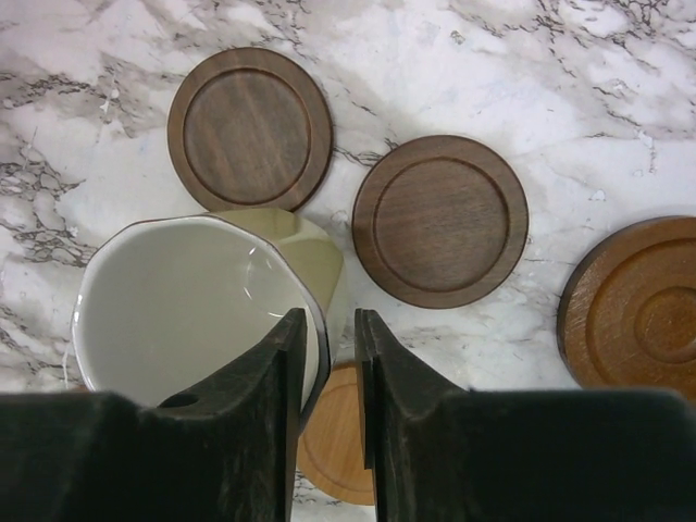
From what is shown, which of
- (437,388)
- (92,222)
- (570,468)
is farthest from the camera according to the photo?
(92,222)

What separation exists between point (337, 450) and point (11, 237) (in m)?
0.236

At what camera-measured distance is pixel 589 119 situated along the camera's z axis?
0.688ft

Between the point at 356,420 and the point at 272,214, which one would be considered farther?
the point at 356,420

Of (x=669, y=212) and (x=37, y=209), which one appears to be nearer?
(x=669, y=212)

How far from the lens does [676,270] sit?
0.208 metres

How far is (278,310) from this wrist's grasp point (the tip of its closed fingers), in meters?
0.089

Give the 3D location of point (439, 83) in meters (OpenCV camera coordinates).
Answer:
(0.045, -0.091, 0.215)

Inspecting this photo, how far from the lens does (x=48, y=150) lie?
245 millimetres

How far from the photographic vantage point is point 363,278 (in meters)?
0.237

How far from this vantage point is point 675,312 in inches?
8.47

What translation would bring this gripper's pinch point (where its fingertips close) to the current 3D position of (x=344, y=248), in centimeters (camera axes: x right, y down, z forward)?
(0.4, -2.6, 8.5)

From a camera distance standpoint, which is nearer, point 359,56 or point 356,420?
point 359,56

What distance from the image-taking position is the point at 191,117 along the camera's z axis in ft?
0.743

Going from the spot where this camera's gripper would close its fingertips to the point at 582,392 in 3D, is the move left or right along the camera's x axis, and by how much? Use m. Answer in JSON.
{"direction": "right", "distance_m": 0.026}

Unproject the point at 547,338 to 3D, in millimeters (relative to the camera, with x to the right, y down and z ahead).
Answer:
(107, 41, 231)

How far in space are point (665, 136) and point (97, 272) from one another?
25.2 centimetres

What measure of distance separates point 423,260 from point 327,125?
85 millimetres

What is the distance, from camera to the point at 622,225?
216 mm

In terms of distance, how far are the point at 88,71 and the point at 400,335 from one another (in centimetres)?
22.7

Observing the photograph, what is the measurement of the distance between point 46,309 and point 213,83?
6.91 inches

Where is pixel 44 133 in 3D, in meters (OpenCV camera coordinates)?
(-0.176, -0.075, 0.244)

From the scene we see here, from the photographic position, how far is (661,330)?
21.7cm

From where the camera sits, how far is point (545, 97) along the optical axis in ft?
0.690

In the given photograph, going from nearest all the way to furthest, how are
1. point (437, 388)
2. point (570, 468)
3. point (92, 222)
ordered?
1. point (570, 468)
2. point (437, 388)
3. point (92, 222)

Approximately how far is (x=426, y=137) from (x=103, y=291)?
0.159 meters

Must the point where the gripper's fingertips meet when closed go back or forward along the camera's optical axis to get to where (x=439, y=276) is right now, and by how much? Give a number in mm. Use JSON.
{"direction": "forward", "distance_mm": 77}
